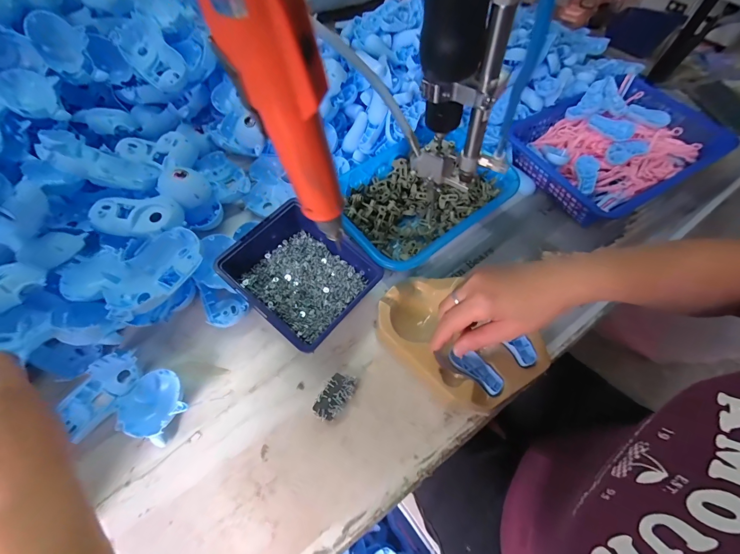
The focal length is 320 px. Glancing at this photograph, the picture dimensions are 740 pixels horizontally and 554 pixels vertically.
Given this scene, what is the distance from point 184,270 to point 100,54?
0.45 meters

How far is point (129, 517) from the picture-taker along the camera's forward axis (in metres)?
0.34

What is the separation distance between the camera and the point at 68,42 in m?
0.49

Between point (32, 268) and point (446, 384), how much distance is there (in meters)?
0.48

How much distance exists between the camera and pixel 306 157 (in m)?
0.20

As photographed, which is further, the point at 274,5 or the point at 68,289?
the point at 68,289

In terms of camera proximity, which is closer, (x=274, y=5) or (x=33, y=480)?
(x=274, y=5)

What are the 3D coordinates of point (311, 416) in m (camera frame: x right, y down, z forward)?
(-0.069, 0.164, 0.379)

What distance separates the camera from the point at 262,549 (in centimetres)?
32.3

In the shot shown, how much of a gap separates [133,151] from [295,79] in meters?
0.51

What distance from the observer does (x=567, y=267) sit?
0.949 feet

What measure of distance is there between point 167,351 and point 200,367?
0.06m

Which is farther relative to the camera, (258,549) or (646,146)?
(646,146)

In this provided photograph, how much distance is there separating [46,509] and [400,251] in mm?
410

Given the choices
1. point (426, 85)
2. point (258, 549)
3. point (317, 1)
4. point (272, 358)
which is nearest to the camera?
point (426, 85)

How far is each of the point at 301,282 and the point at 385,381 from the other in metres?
0.17

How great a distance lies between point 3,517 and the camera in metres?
0.20

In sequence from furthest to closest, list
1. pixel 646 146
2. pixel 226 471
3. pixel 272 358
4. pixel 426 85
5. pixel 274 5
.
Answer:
pixel 646 146, pixel 272 358, pixel 226 471, pixel 426 85, pixel 274 5

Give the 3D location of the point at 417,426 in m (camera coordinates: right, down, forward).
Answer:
(0.054, 0.172, 0.373)

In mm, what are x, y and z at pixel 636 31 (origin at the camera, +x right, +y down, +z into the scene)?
(593, -546, 720)

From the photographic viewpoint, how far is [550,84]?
1.714 feet

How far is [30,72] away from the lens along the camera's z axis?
46.7 cm

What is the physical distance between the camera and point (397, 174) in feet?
1.67
